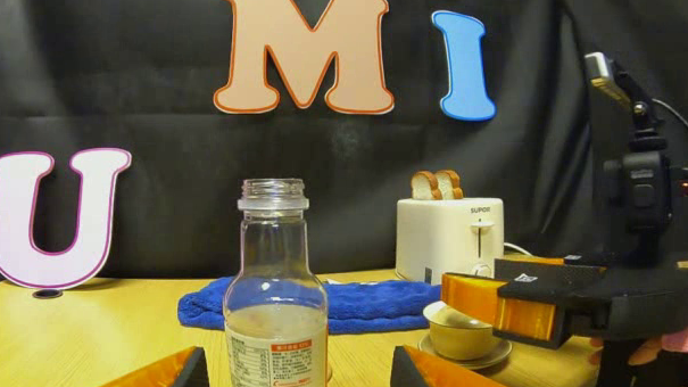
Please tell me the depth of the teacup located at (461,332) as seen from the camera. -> 266 mm
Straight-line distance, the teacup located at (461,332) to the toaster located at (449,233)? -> 235 mm
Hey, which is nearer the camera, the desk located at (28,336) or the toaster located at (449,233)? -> the desk
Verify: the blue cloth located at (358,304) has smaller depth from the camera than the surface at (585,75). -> yes
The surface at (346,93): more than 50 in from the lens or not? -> no
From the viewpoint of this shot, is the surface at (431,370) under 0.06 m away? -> no
